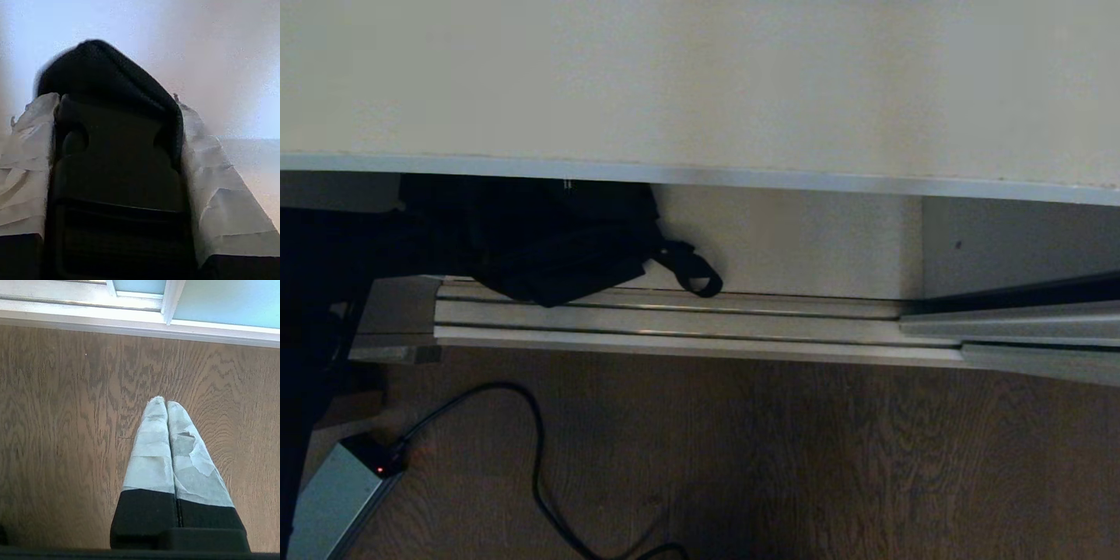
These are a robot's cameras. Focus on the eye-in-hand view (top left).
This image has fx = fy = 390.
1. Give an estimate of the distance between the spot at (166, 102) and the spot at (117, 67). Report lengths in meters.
0.020 m
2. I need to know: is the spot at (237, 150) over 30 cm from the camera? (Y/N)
Y
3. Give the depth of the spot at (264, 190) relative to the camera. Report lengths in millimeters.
501 mm
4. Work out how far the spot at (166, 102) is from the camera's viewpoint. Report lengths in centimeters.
12.1 cm
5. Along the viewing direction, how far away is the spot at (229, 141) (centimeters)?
59.3 cm
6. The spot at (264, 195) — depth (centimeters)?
48.9 cm
